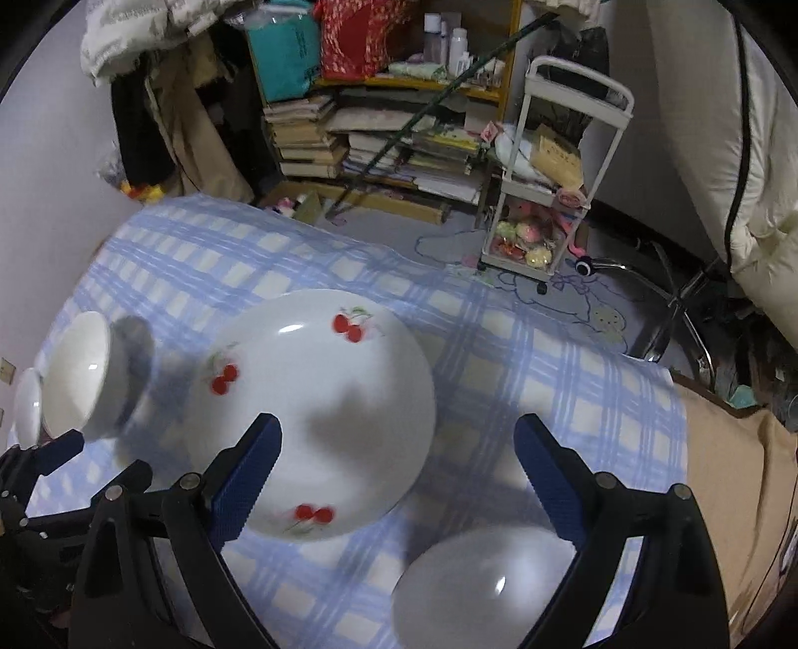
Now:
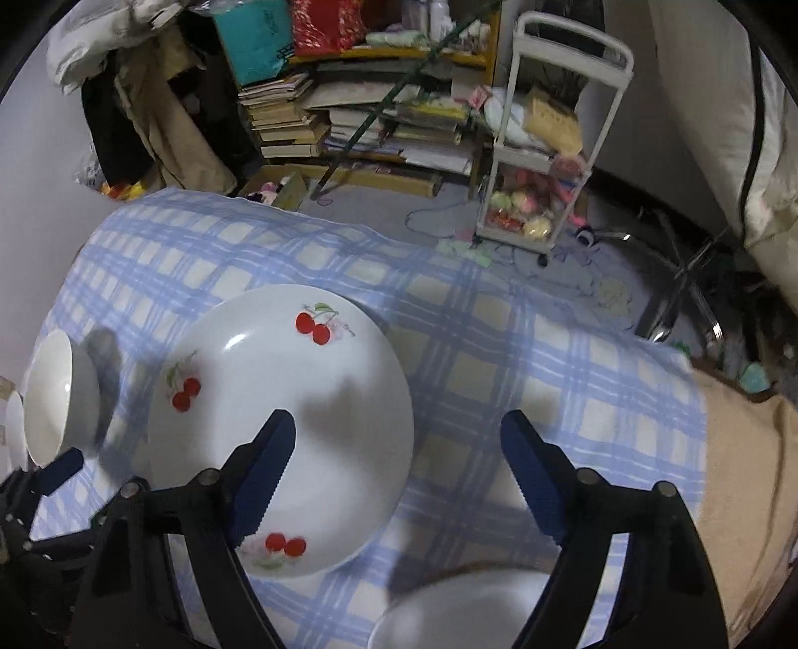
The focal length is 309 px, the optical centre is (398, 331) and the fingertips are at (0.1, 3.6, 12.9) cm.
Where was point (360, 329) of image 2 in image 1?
[390, 330]
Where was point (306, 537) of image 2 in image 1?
[334, 507]
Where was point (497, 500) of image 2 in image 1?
[502, 480]
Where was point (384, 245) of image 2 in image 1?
[404, 264]
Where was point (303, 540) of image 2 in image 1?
[331, 509]
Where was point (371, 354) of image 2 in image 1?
[399, 352]
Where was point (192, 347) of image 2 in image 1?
[233, 337]
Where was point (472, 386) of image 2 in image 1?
[480, 382]
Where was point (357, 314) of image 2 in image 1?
[390, 318]
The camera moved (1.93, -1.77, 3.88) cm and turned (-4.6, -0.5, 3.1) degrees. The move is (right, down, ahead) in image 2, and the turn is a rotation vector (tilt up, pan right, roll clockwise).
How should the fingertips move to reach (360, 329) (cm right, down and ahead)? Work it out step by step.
Match in image 1: (390, 330)
Lens distortion: small
Without the rotation = (390, 330) rotated by (4.6, 0.5, -3.1) degrees = (392, 306)
Shift in x = 392 - 360 = 32 px
Pixels from centre = 392 - 398 = -6 px
Depth = (focal length * move right - pixels from centre * move ahead) / shift = (309 * 1.93 - (-6) * 3.88) / 32 = (596.37 - (-23.28)) / 32 = 619.65 / 32 = 19.4 cm
Right of the camera = (x - centre x) * depth / focal length = (360 - 398) * 19.4 / 309 = -2.4 cm
Down from the camera = (y - centre y) * depth / focal length = (329 - 331) * 19.4 / 309 = -0.1 cm
From the fingertips = (right, down, depth) - fingertips = (-2.4, -0.1, 19.4) - (0.1, 3.6, 12.9) = (-2.5, -3.7, 6.5) cm
Between the fingers? no
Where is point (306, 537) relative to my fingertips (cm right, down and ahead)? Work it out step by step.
Match in image 1: (334, 507)
Lens distortion: too large to triangulate
Depth: about 14.5 cm
Right of the camera: about -5.4 cm
Down from the camera: about 12.1 cm
From the fingertips = (right, down, depth) - fingertips = (-5.4, 12.1, 14.5) - (0.1, 3.6, 12.9) = (-5.5, 8.5, 1.6) cm
Between the fingers? no
